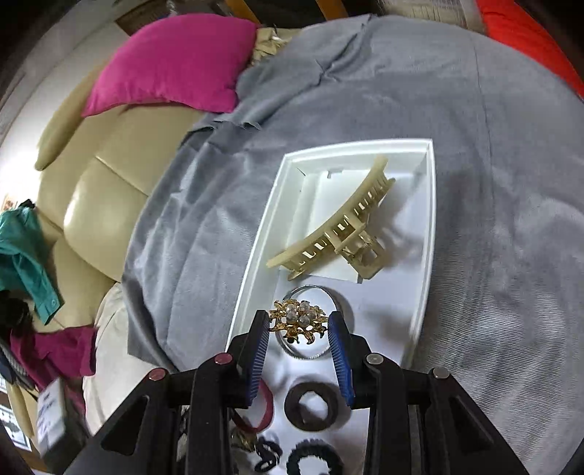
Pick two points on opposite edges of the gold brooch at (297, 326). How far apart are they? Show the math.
True size ≈ 2.3 cm
Endpoints: (296, 342), (299, 302)
Size in the image = √((299 − 296)² + (342 − 302)²) = 40 px
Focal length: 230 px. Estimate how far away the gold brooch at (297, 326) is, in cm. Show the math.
Depth = focal length × true size / size in the image = 230 × 2.3 / 40 = 13.2 cm
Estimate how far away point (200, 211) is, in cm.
31.4
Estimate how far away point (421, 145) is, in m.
0.131
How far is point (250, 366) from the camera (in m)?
0.078
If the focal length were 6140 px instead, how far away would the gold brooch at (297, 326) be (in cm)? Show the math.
Depth = focal length × true size / size in the image = 6140 × 2.3 / 40 = 353.0 cm
